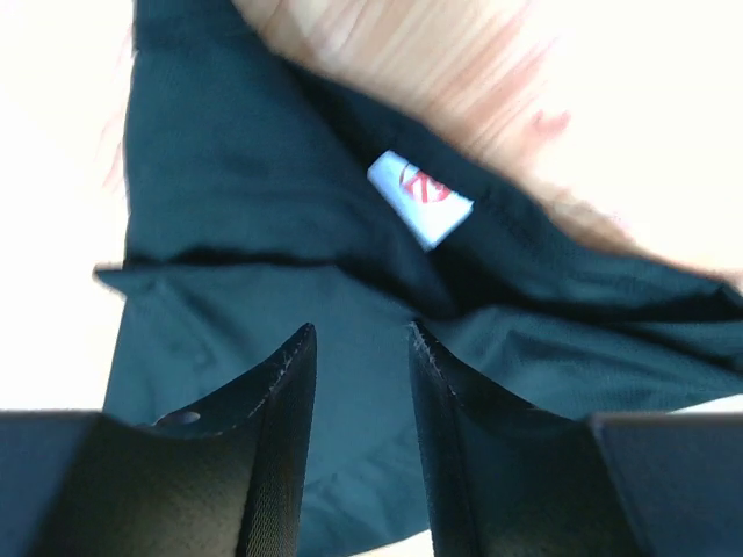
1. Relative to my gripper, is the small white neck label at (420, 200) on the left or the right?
right
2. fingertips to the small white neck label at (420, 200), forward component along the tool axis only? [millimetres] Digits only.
22
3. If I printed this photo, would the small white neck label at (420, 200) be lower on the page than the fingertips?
no
